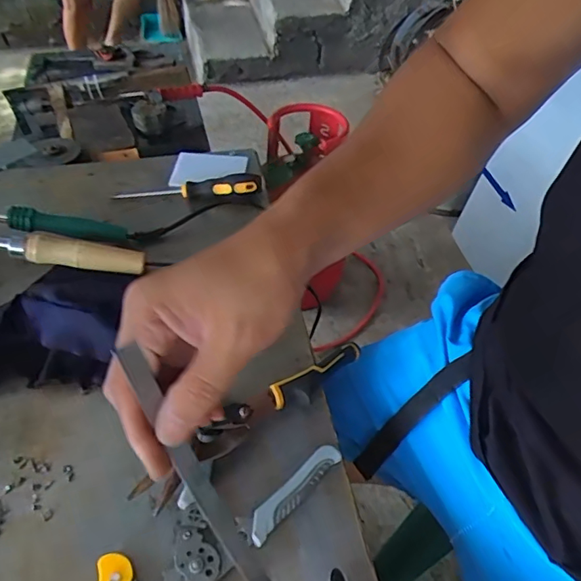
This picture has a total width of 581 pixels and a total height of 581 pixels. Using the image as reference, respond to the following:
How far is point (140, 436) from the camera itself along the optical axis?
0.799ft

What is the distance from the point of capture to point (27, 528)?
0.39m

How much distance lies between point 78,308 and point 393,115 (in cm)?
34.0

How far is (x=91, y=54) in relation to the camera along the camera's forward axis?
1252 mm

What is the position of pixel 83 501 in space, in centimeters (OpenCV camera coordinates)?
(-16.9, 17.2, 40.6)

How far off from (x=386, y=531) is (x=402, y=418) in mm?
753

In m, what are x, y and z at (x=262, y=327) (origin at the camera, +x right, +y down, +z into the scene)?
(-0.014, 0.019, 0.253)

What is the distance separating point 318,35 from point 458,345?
8.309ft

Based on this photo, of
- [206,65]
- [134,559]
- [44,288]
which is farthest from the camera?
[206,65]

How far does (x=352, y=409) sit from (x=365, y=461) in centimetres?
5.4

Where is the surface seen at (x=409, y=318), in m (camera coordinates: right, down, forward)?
(0.397, 0.094, 1.655)

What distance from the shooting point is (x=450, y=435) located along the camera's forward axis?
444 millimetres

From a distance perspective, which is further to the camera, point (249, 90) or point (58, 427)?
point (249, 90)

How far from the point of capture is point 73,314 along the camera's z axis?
19.09 inches

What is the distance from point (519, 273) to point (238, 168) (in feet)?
1.44

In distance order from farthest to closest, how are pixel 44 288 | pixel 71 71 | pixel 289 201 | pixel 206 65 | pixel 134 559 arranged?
pixel 206 65 → pixel 71 71 → pixel 44 288 → pixel 134 559 → pixel 289 201

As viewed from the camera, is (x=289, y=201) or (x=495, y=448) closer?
(x=289, y=201)

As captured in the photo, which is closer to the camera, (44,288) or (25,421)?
(25,421)

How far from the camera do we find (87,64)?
1271 millimetres

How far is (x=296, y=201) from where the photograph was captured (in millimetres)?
284

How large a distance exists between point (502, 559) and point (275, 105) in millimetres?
2245

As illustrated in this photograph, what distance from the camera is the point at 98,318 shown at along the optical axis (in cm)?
47.5

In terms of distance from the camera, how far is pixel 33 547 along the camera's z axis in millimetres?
382
